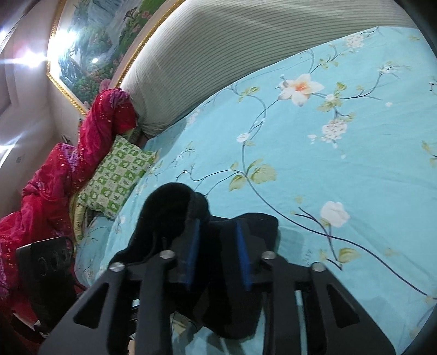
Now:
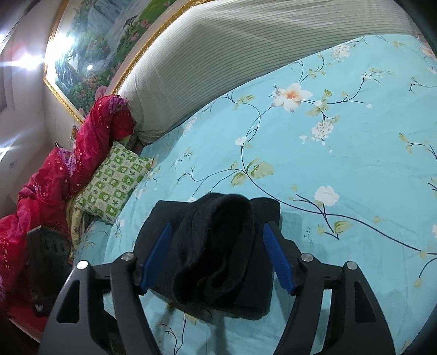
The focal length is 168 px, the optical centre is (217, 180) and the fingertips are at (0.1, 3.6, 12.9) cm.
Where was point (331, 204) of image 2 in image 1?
[338, 225]
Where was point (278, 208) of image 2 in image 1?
[275, 224]
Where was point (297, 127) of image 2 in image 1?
[305, 125]
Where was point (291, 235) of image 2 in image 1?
[289, 257]
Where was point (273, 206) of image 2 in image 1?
[269, 222]
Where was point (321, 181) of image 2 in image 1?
[330, 193]
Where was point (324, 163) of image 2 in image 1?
[334, 171]
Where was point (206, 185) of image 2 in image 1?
[204, 185]
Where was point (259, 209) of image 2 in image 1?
[253, 226]
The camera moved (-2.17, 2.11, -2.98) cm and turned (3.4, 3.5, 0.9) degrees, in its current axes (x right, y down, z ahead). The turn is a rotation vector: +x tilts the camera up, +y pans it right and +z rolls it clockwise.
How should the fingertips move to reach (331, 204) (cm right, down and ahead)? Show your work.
Same point in image 1: (338, 225)
Lens distortion: too large to triangulate
Depth ≈ 15.9 cm
Right of the camera ≈ 13.0 cm
Down from the camera ≈ 2.7 cm
Offset = (right, down, depth) - fingertips = (13.0, 2.7, 15.9) - (0.1, 3.6, 12.9) = (12.9, -0.9, 3.0) cm
Is that point where the fingertips would close? no
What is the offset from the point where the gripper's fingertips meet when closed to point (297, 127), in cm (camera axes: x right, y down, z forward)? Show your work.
Same point in image 1: (305, 125)
Lens distortion: too large to triangulate
Depth ≈ 28.6 cm
Right of the camera ≈ 15.3 cm
Down from the camera ≈ -10.1 cm
Offset = (right, down, depth) - fingertips = (15.3, -10.1, 28.6) - (0.1, 3.6, 12.9) = (15.2, -13.7, 15.7) cm
Is that point where the fingertips would close? no
